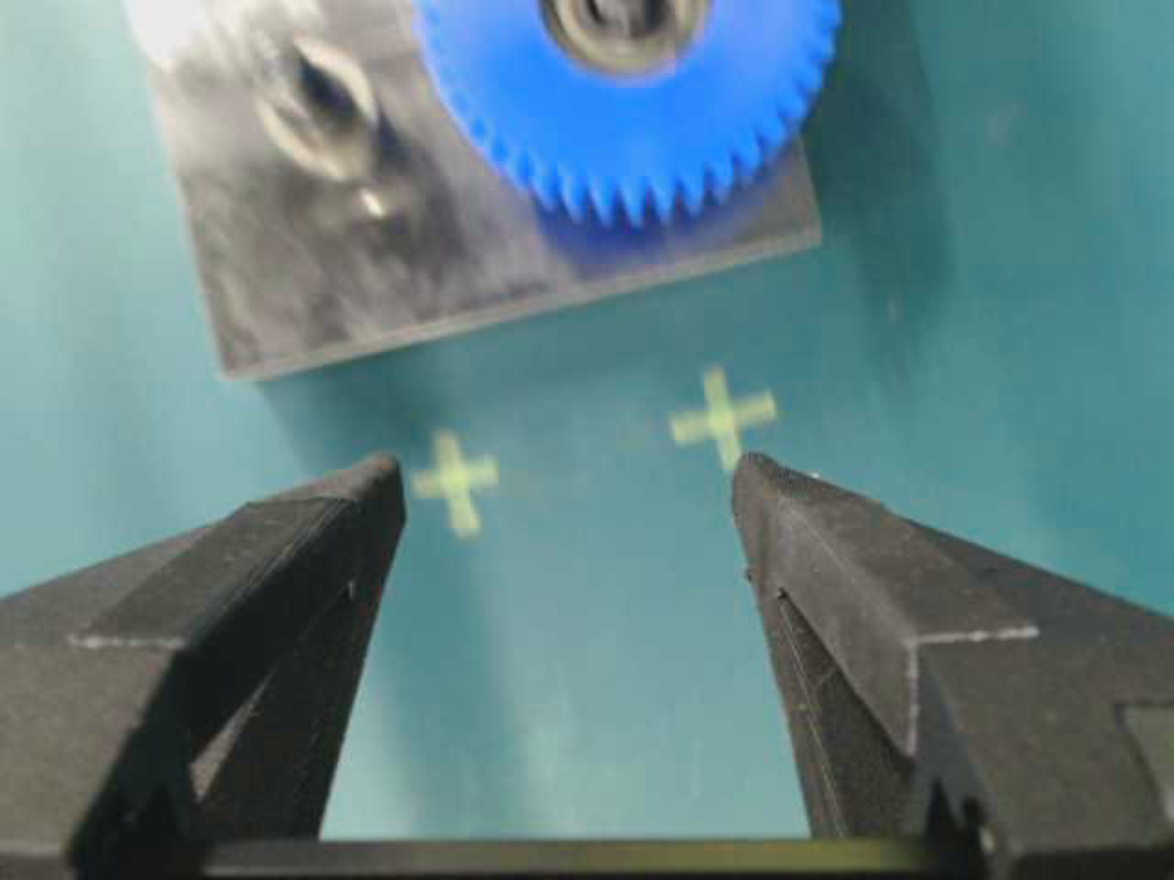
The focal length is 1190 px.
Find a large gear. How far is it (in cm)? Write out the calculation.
Position in the image: (597, 136)
Endpoints: (452, 113), (806, 113)
Size in the image = 806 − 452 = 354 px
Real size ≈ 7.0 cm
Depth = focal length × real size ÷ size in the image = 1190 × 7.0 ÷ 354 = 23.5 cm
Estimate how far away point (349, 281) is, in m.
0.29
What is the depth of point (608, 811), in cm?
31.1
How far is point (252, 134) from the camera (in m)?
0.29
